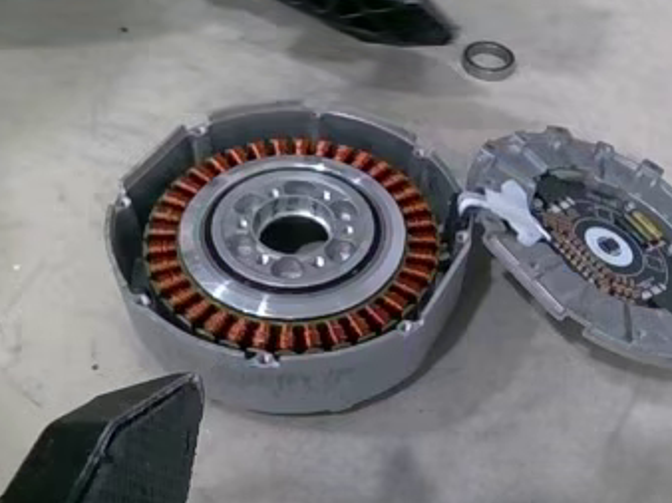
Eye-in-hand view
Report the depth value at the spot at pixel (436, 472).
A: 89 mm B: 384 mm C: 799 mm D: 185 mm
D

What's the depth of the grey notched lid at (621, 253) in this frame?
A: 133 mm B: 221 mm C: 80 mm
B

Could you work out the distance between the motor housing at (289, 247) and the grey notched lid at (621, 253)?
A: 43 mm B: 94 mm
B

